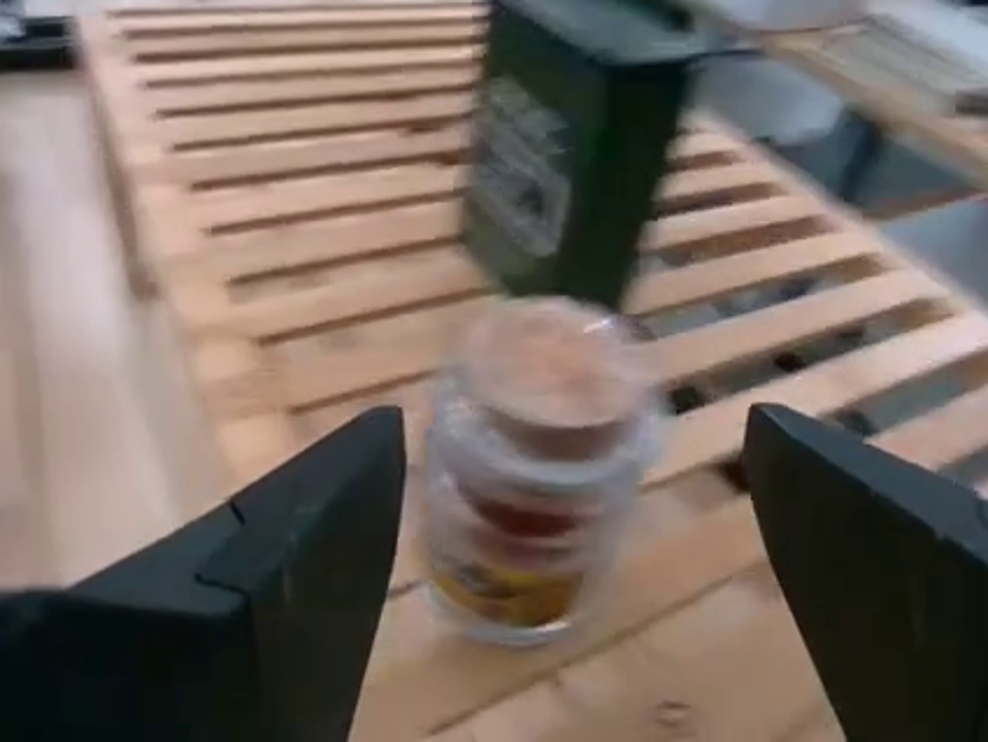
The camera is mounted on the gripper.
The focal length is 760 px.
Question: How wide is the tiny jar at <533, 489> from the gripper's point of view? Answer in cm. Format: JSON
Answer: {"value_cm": 3.7}

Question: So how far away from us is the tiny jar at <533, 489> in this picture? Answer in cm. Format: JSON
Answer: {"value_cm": 11.6}

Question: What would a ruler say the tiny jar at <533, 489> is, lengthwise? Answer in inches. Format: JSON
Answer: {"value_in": 2.5}

